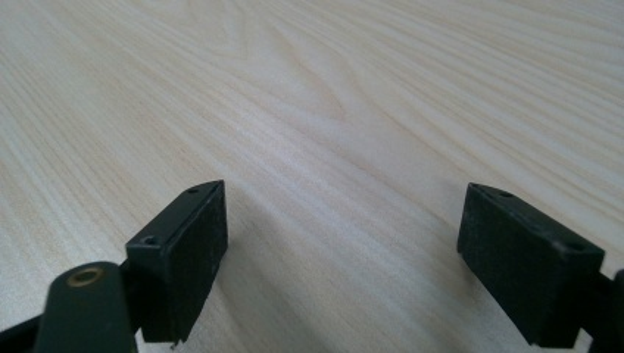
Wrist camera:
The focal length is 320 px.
Checking: how far is the surface at (206, 249) from my camera right now? Reply in plain English.

The scene depth at the surface at (206, 249) is 0.075 m.

Checking: how far is the surface at (333, 65) from my camera right now? Reply in plain English.

The scene depth at the surface at (333, 65) is 0.147 m.

Checking: how far is the surface at (293, 136) from my camera right now? Reply in plain English.

The scene depth at the surface at (293, 136) is 0.128 m.

Checking: how far is the surface at (214, 61) from my camera right now? Reply in plain English.

The scene depth at the surface at (214, 61) is 0.149 m.

